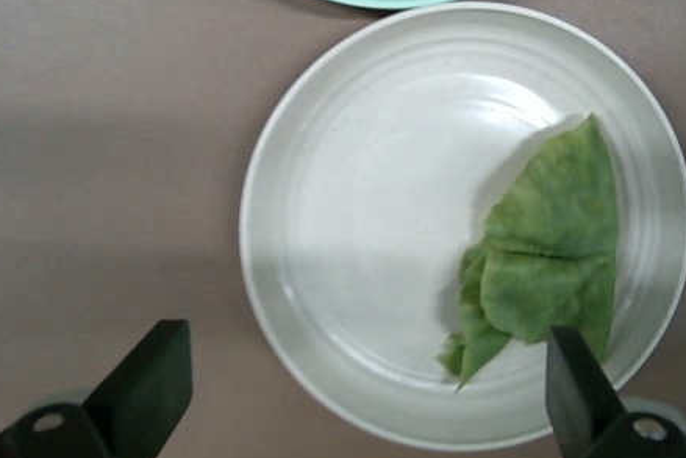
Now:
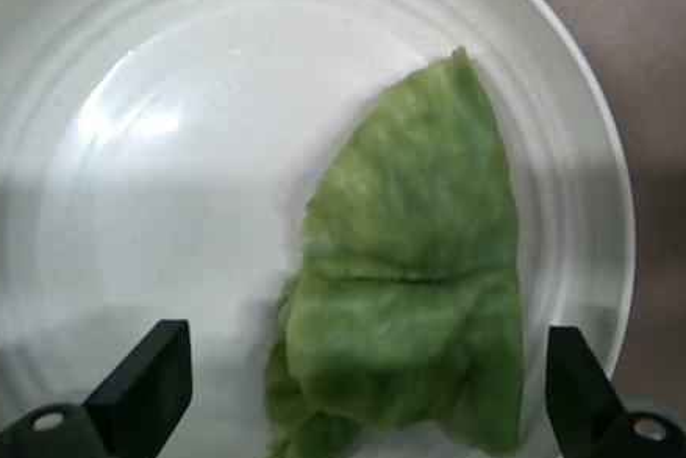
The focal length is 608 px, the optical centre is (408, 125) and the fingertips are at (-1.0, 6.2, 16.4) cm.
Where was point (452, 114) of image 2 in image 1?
[586, 158]
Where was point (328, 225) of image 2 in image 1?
[503, 220]
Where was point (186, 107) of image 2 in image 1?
[413, 136]
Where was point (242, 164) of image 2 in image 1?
[446, 175]
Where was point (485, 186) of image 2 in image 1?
[601, 203]
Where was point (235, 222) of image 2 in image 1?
[438, 210]
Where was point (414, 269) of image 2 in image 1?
[550, 249]
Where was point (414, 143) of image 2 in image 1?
[560, 173]
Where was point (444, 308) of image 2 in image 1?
[573, 275]
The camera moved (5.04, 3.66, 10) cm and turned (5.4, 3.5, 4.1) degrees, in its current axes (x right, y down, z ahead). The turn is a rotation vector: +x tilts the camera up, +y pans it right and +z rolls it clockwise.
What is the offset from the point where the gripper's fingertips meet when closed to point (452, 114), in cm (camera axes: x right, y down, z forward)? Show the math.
In image 1: (586, 158)
Lens distortion: small
With the camera's turn undone = (586, 158) rotated by (-5.4, -3.5, -4.1) degrees = (552, 203)
Parallax in x = 552 − 452 = 100 px
Pixels from centre = 552 − 408 = 144 px
Depth = (focal length × move right − pixels from centre × move ahead) ÷ parallax = (608 × 5.04 − 144 × 10) ÷ 100 = (3064.32 − 1440) ÷ 100 = 1624.32 ÷ 100 = 16.2 cm
Right of the camera = (x − centre x) × depth ÷ focal length = (452 − 408) × 16.2 ÷ 608 = 1.2 cm
Down from the camera = (y − centre y) × depth ÷ focal length = (114 − 125) × 16.2 ÷ 608 = -0.3 cm
From the fingertips = (right, down, depth) − fingertips = (1.2, -0.3, 16.2) − (-1.0, 6.2, 16.4) = (2.2, -6.5, -0.2) cm
Between the fingers? no
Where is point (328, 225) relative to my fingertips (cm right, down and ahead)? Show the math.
In image 1: (503, 220)
Lens distortion: small
With the camera's turn undone = (503, 220) rotated by (-5.4, -3.5, -4.1) degrees = (475, 273)
Parallax in x = 475 − 328 = 147 px
Pixels from centre = 475 − 408 = 67 px
Depth = (focal length × move right − pixels from centre × move ahead) ÷ parallax = (608 × 5.04 − 67 × 10) ÷ 147 = (3064.32 − 670) ÷ 147 = 2394.32 ÷ 147 = 16.3 cm
Right of the camera = (x − centre x) × depth ÷ focal length = (328 − 408) × 16.3 ÷ 608 = -2.1 cm
Down from the camera = (y − centre y) × depth ÷ focal length = (225 − 125) × 16.3 ÷ 608 = 2.7 cm
From the fingertips = (right, down, depth) − fingertips = (-2.1, 2.7, 16.3) − (-1.0, 6.2, 16.4) = (-1.1, -3.5, -0.1) cm
Between the fingers? no
